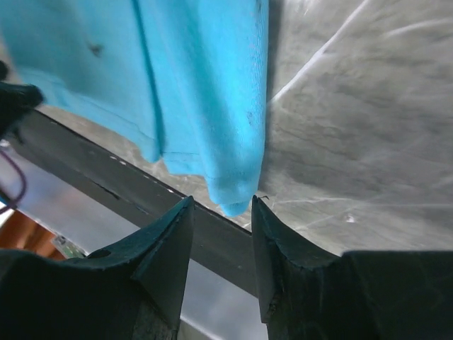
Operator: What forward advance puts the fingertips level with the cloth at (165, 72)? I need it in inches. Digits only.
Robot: 2.0
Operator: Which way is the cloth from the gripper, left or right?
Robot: left
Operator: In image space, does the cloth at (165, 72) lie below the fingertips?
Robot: no
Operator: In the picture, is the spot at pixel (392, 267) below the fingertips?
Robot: yes
